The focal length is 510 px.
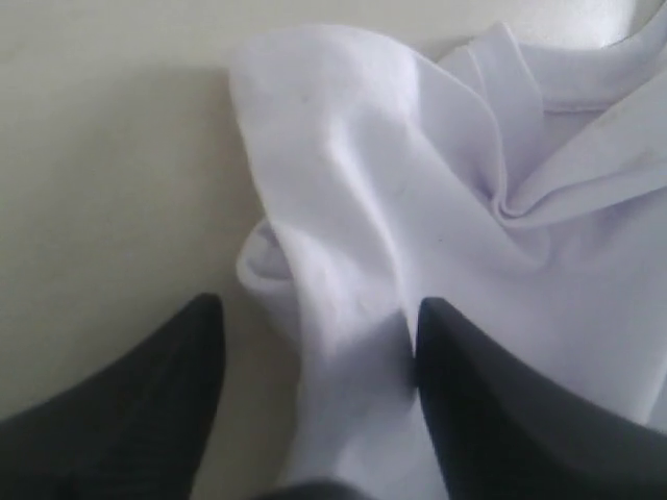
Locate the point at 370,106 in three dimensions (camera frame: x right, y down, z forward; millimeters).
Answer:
(10, -31, 133)

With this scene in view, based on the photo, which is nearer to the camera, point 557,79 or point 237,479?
point 237,479

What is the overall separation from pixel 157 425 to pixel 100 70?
3.28 inches

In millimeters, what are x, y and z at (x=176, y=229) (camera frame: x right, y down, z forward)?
(-38, 1, 125)

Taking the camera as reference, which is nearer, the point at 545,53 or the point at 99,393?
the point at 99,393

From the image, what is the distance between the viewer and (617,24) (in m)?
0.217

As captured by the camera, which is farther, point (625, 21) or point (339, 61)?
point (625, 21)

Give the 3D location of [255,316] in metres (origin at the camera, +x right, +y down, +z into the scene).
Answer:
(-0.020, 0.023, 0.133)

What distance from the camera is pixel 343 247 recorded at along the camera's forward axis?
0.122 metres

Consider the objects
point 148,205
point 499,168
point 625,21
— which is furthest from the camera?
point 625,21

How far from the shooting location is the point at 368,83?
0.133 m

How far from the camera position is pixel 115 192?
11.9 centimetres

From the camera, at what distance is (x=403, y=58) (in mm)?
145

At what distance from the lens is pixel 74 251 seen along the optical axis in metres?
0.114

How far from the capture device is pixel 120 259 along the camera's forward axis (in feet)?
0.389

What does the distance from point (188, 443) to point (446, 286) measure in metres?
0.086

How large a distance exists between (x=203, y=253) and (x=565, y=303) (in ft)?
0.377

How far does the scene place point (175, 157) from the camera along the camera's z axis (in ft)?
0.415

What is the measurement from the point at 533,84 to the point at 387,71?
0.200 feet

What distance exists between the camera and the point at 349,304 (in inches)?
4.60

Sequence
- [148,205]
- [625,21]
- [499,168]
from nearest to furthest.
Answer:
[148,205] < [499,168] < [625,21]

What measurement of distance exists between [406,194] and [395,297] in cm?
3.4

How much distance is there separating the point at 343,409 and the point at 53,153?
0.086 m
